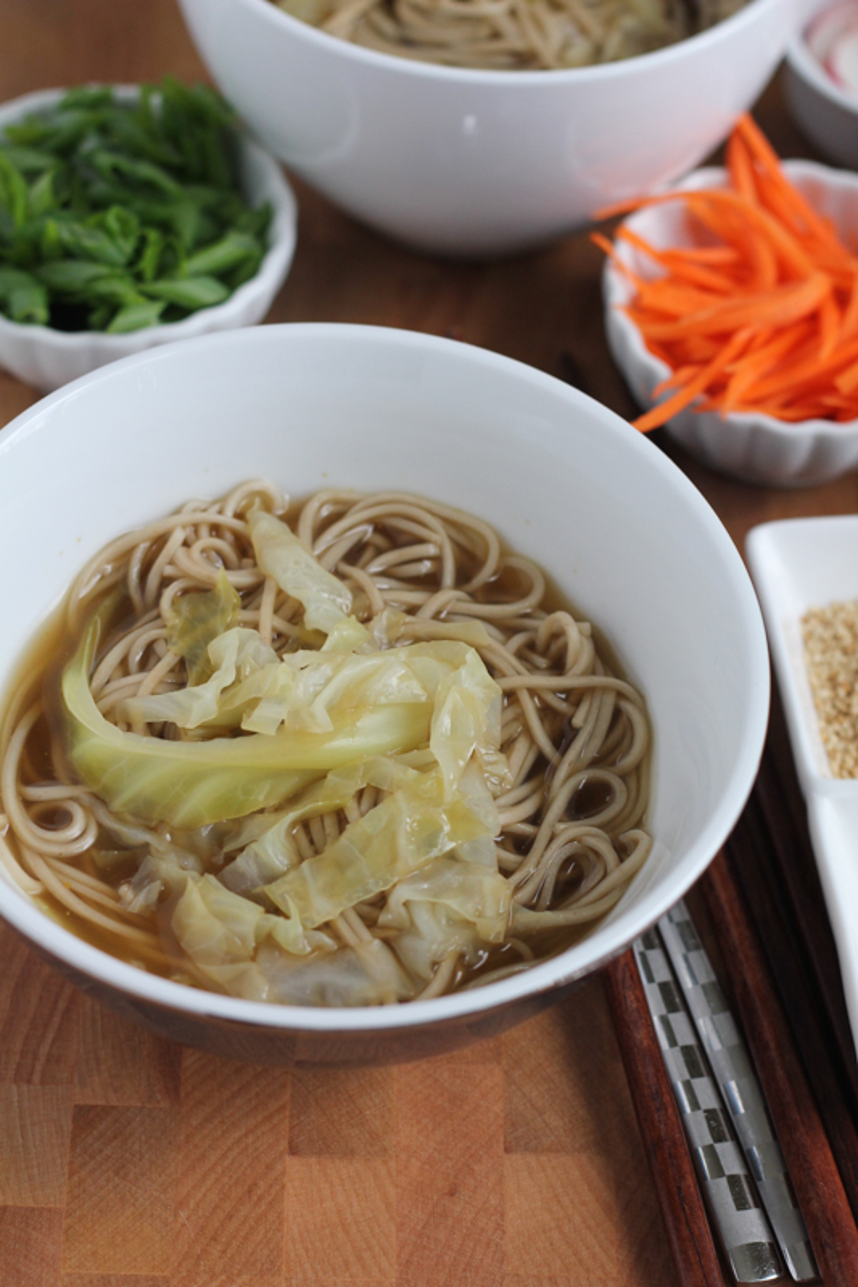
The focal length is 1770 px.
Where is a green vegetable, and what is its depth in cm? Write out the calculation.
Pixel: (219, 758)
Edges: (68, 748), (419, 745)
Apparent size = sqrt((419 - 68)^2 + (748 - 745)^2) = 351 px
True size ≈ 7.0 cm
Depth = focal length * true size / apparent size = 1770 * 7.0 / 351 = 35.3 cm
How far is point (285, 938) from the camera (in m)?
0.337
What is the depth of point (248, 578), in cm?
39.3
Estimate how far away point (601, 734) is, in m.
0.378
